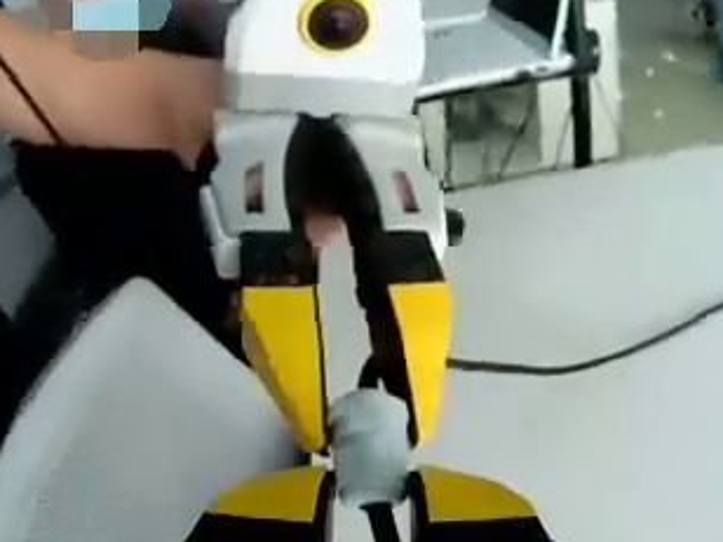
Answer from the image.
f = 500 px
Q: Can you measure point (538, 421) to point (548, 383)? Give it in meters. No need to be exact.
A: 0.04m.
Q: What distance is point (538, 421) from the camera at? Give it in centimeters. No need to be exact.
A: 34cm.
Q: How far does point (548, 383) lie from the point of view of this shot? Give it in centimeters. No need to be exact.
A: 37cm.
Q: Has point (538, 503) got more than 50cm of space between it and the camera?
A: Nope.
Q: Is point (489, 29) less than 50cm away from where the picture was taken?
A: Nope.
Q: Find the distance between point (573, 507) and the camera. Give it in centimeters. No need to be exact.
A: 28cm.
